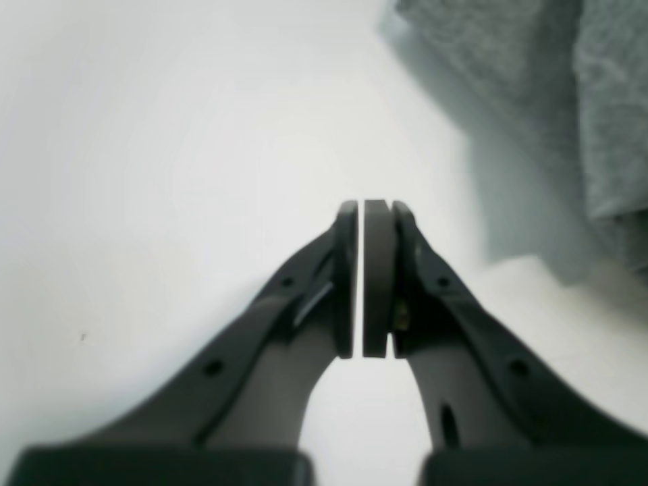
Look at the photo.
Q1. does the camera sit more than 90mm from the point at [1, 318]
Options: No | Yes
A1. Yes

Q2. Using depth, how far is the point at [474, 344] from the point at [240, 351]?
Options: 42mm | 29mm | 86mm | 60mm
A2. 42mm

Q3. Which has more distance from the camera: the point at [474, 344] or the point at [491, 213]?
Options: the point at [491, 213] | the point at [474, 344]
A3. the point at [491, 213]

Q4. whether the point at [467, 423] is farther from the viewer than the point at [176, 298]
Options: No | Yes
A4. No

